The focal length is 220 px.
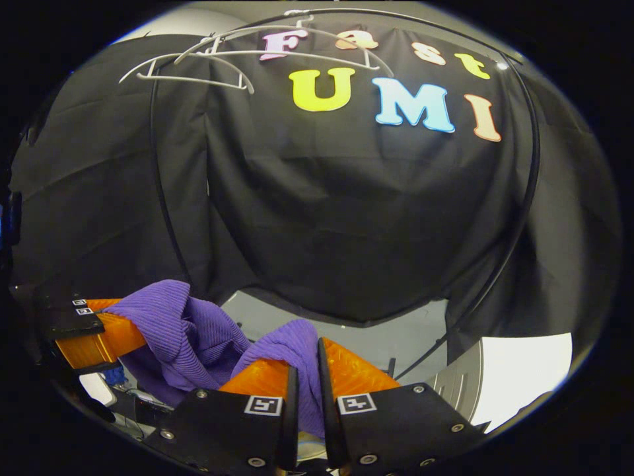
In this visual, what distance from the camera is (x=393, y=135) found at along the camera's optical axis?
2.472 feet

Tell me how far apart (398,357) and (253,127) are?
1.447 meters

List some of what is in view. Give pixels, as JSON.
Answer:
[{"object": "booth", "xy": [238, 63]}]

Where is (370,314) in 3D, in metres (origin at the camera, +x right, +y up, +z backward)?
(0.301, -0.472, -1.070)

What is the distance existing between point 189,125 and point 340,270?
3.784 feet

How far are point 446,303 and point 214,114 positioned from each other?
185.4 cm

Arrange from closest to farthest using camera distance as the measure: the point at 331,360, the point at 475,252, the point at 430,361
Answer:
the point at 331,360, the point at 430,361, the point at 475,252

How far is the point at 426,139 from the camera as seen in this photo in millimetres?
721

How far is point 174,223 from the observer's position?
85.6 cm

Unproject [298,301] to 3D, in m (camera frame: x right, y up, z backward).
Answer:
(-0.096, -0.393, -1.103)

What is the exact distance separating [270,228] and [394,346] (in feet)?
2.985

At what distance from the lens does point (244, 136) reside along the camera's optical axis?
90.4cm

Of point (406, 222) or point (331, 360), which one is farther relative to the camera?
point (406, 222)

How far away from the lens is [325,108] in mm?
789

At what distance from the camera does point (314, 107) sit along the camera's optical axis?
2.617 ft

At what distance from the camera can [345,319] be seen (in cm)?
105.3

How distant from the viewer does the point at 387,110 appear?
2.364 ft

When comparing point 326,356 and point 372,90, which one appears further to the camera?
point 372,90
